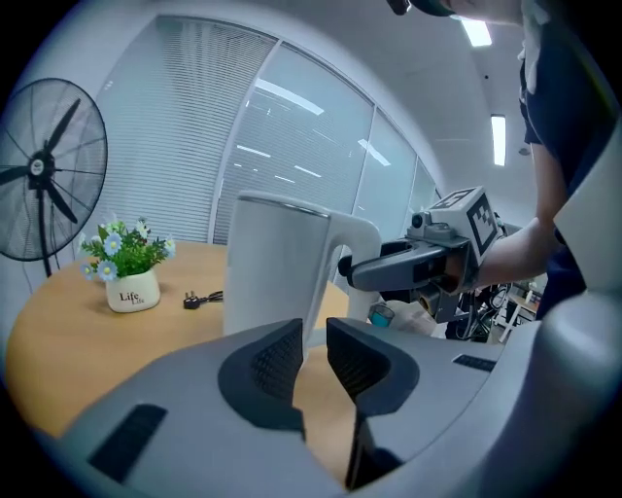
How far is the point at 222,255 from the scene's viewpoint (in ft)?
2.217

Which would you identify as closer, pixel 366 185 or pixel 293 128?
pixel 293 128

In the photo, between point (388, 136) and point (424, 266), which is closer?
point (424, 266)

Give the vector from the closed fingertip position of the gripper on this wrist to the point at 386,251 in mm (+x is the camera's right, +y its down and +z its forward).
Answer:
(98, -49, 86)

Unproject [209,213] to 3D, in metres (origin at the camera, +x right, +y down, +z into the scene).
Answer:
(-0.597, -0.205, 0.742)

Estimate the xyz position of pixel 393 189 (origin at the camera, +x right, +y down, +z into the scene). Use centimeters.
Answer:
(96.1, -70.6, 154.1)

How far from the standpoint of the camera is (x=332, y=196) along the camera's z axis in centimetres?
114.5

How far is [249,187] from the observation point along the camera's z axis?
0.815 meters

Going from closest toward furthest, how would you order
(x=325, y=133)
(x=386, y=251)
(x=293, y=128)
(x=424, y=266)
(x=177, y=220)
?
(x=424, y=266), (x=386, y=251), (x=177, y=220), (x=293, y=128), (x=325, y=133)

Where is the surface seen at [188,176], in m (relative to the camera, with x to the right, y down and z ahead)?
(-0.685, -0.400, 0.620)

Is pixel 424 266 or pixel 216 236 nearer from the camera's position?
pixel 424 266

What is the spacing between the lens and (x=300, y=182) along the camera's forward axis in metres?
0.975

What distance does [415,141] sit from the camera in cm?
156.4

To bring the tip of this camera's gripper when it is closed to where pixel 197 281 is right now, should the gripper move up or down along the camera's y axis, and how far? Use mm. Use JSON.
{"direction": "down", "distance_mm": 61}

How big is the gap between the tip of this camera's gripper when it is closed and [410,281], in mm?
93

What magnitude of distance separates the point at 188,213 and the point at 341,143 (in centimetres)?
120.8

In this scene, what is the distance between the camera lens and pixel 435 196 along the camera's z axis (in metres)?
2.393

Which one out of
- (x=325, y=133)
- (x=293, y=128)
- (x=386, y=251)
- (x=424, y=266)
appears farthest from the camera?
(x=325, y=133)

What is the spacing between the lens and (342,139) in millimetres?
1033

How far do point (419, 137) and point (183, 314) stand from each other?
2990 mm

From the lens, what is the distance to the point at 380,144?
4.122 feet

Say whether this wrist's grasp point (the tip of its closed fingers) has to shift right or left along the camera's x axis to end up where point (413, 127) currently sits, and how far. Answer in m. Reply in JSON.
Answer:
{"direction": "right", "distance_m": 1.438}

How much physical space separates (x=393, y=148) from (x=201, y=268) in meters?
2.045

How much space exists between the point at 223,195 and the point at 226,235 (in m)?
0.241

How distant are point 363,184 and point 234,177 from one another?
1100 millimetres

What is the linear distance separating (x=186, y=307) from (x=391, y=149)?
2.069 meters

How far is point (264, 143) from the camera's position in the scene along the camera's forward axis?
775mm
